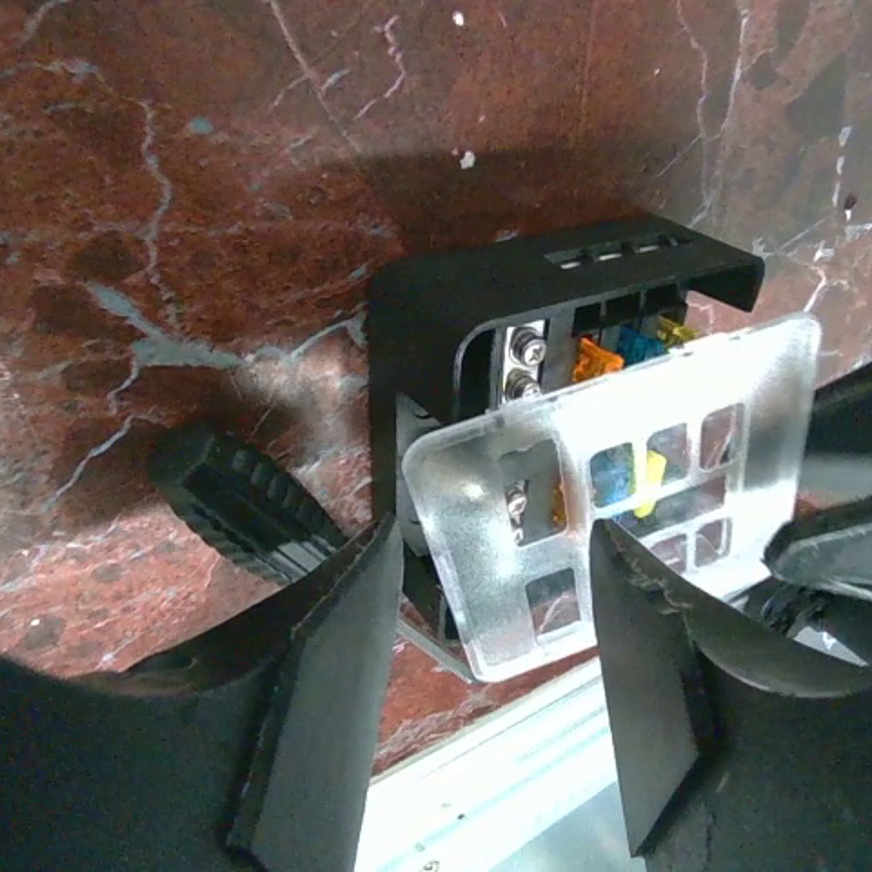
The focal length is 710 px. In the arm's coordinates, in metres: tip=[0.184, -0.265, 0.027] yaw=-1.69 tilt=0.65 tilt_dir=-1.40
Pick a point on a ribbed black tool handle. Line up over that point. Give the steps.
Ribbed black tool handle: at (242, 498)
Spot straight below the gripper: (468, 524)
Offset right in the picture ~ -0.039 m
Offset up in the picture ~ 0.017 m
Picture right, in the arm's axes = (cos(yaw), sin(yaw)) = (cos(-1.69), sin(-1.69)) = (-0.119, -0.993)
Picture up, in the arm's axes = (-sin(yaw), cos(yaw)) = (0.993, -0.119)
Move = offset right * picture right + offset up * picture up = -0.039 * (-0.119, -0.993) + 0.017 * (0.993, -0.119) = (0.022, 0.037) m
Target = tip + move = (0.184, -0.265) + (0.022, 0.037) = (0.206, -0.228) m
Distance to move = sqrt(0.022**2 + 0.037**2) = 0.043 m
Lined up already (within 0.02 m)? 0.043 >= 0.02, so no
